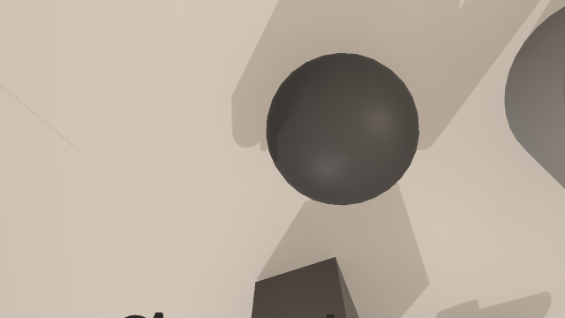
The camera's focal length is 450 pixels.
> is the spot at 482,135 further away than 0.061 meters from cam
yes
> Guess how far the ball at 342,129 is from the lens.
The camera is 10.7 centimeters from the ball at 342,129.
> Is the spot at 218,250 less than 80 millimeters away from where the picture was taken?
no
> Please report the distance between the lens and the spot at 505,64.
14.2 centimeters, roughly.
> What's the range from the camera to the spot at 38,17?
The camera is 13.9 centimeters from the spot at 38,17.
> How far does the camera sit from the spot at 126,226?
16.4 centimeters from the camera.
